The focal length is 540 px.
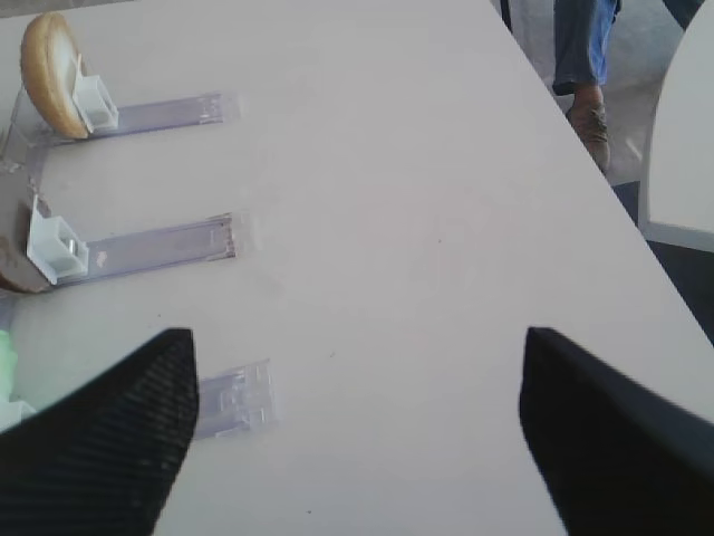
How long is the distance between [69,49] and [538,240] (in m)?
0.383

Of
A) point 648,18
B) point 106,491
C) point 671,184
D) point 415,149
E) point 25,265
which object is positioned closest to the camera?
point 106,491

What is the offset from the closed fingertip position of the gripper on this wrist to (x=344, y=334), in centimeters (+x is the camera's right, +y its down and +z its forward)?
(-1.0, 2.9, 22.6)

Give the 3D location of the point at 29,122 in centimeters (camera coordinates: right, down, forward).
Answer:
(-28.9, -11.2, 48.0)

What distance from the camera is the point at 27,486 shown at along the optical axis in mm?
63

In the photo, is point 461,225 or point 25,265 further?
point 461,225

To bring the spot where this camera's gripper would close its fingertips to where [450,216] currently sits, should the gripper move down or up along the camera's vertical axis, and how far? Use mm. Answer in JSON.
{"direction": "up", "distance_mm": 51}

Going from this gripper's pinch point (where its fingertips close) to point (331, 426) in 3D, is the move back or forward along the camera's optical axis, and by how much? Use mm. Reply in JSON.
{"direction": "forward", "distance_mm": 192}

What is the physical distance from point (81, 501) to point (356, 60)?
1.630ft

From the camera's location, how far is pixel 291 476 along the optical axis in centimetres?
29.8

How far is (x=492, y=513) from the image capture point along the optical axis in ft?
0.934

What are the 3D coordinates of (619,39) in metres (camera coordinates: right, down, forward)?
(0.844, -0.687, 1.788)

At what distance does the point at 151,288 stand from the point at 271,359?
0.336ft

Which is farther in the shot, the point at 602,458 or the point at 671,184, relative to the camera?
the point at 671,184

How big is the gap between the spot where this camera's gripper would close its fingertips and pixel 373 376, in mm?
215

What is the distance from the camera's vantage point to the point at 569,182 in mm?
422

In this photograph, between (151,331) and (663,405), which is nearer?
(663,405)

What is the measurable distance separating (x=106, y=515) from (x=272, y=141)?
399mm

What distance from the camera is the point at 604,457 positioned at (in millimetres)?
87

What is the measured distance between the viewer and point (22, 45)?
39.5 cm

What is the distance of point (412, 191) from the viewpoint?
16.56 inches

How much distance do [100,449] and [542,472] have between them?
83 millimetres

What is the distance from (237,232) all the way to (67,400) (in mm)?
319

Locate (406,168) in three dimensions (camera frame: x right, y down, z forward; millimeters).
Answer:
(37, -66, 435)

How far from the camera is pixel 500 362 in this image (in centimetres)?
33.5

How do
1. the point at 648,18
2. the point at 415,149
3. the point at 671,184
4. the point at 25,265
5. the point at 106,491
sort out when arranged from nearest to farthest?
the point at 106,491 < the point at 25,265 < the point at 415,149 < the point at 671,184 < the point at 648,18

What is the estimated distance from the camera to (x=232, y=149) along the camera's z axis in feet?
1.488
